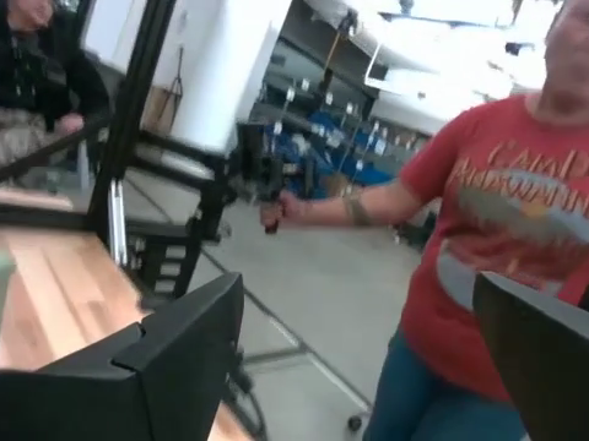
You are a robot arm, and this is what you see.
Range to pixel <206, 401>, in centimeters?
8.4 cm from the camera.

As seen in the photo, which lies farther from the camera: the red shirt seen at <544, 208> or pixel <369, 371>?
Pixel <369, 371> is further.

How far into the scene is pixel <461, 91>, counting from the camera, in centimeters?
477.6 cm, roughly.

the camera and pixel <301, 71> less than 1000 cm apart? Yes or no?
Yes

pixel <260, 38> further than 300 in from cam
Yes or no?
No

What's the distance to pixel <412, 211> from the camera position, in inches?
Its depth is about 30.9 in.

